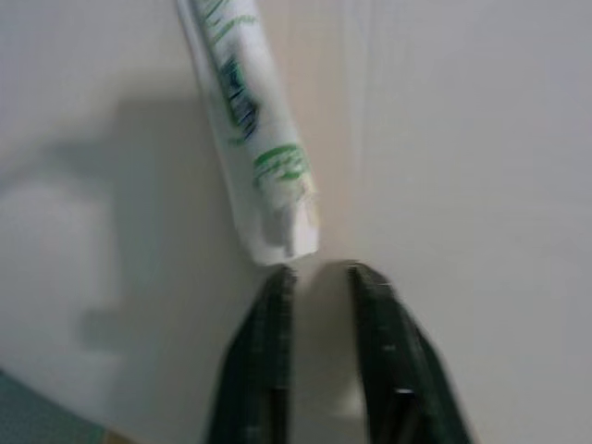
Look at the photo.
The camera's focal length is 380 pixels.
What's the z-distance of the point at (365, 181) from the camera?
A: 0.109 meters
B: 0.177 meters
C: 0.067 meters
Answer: A
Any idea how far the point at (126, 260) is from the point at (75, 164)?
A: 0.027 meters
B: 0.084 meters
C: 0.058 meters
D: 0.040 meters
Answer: D
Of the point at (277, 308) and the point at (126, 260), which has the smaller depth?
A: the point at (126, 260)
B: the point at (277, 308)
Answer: B
